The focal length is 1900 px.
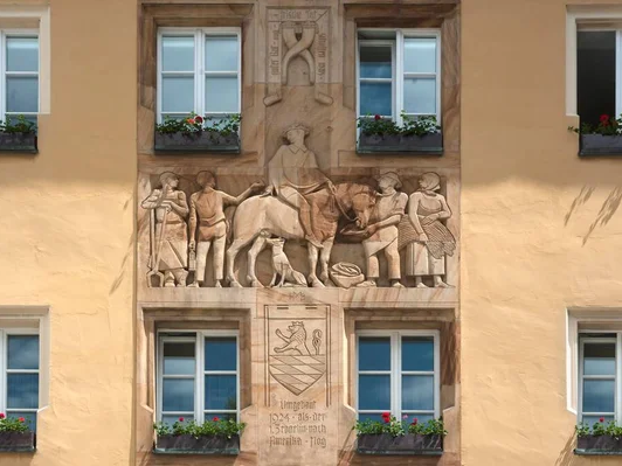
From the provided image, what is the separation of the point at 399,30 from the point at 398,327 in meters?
3.23

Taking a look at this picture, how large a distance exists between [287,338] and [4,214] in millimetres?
3266

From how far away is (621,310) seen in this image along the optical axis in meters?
19.9

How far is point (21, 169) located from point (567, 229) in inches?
229

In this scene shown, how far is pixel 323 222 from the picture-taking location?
795 inches

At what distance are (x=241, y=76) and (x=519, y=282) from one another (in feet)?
12.2

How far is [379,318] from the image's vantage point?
2014 cm

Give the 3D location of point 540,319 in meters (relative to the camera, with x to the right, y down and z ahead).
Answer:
(2.41, 0.91, 19.92)

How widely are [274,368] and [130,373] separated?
1509 mm

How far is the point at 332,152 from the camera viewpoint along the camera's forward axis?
66.6 feet

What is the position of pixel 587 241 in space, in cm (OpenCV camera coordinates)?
(291, 9, 1999)

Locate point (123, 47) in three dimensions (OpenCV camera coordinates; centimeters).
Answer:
(-201, -199, 2036)

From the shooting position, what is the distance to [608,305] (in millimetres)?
19893

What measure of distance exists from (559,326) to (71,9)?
618cm

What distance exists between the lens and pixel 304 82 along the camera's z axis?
20406mm

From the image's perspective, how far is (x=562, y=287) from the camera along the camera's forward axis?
65.4 ft

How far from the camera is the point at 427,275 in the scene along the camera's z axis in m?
20.1

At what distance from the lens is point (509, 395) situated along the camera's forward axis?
65.2ft
